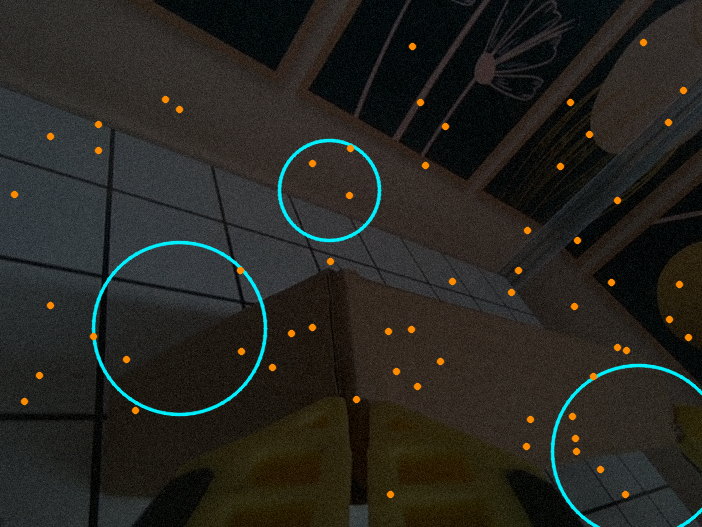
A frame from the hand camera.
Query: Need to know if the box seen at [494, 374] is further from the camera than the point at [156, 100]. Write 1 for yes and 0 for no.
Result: 0
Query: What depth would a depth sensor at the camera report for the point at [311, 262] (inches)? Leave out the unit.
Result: 17.8
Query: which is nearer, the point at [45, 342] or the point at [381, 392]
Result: point at [381, 392]
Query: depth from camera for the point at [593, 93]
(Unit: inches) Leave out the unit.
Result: 25.3
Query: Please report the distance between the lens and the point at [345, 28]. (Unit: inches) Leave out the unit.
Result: 18.1
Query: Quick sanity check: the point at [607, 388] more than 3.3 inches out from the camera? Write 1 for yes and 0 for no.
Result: 1
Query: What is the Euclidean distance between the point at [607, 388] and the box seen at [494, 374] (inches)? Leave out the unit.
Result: 4.0
